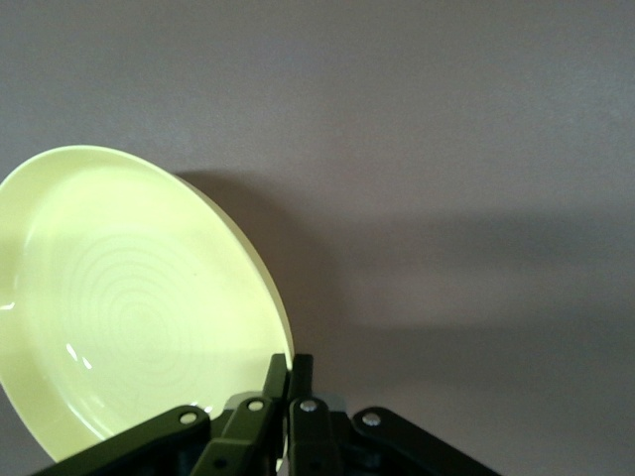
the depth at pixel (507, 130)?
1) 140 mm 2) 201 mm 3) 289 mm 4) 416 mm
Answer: 2
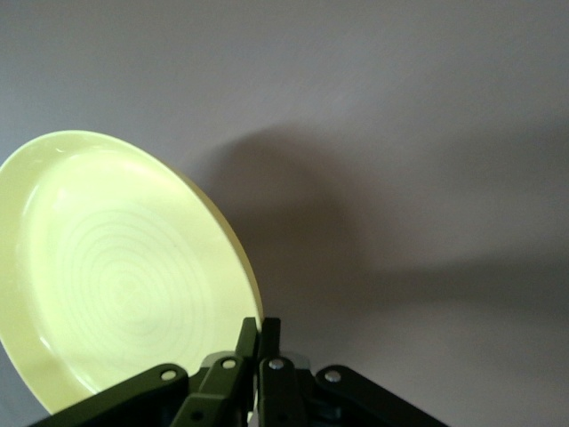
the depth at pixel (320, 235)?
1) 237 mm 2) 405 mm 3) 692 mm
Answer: 1
